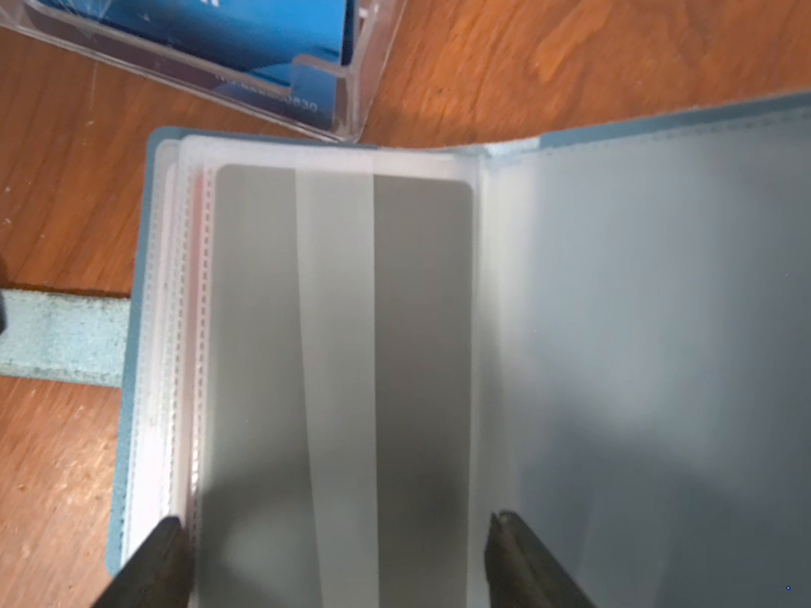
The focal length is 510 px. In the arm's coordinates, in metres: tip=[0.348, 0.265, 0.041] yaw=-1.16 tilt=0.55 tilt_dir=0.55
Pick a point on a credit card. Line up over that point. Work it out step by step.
Credit card: pixel (256, 360)
Spot straight below the gripper: (335, 541)
Offset right in the image ~ -0.014 m
Offset up in the image ~ 0.032 m
Image right, in the arm's axes = (cos(yaw), sin(yaw)) = (cos(-1.16), sin(-1.16)) = (0.399, -0.917)
Image up, in the arm's axes = (-sin(yaw), cos(yaw)) = (0.917, 0.399)
Move = offset right * image right + offset up * image up = -0.014 * (0.399, -0.917) + 0.032 * (0.917, 0.399) = (0.024, 0.026) m
New position = tip + move = (0.348, 0.265) + (0.024, 0.026) = (0.372, 0.291) m
Distance to move = sqrt(0.024**2 + 0.026**2) = 0.035 m
Lined up already (within 0.02 m)? 0.035 >= 0.02, so no
